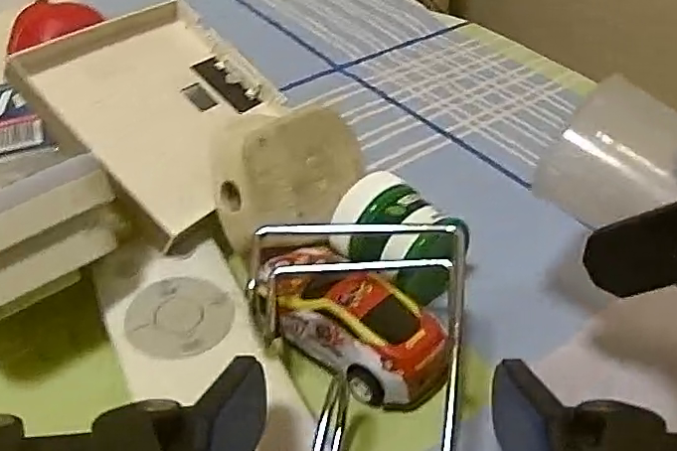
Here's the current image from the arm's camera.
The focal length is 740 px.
Operator: What's the actual width across the toy car at (x=353, y=323)?
Robot: 2.9 centimeters
Operator: Measure the toy car at (x=353, y=323) to the white remote at (x=177, y=318), straight line.
Robot: 5.0 centimeters
Operator: How long does the toy car at (x=353, y=323) measure from end to end?
Robot: 5.0 centimeters
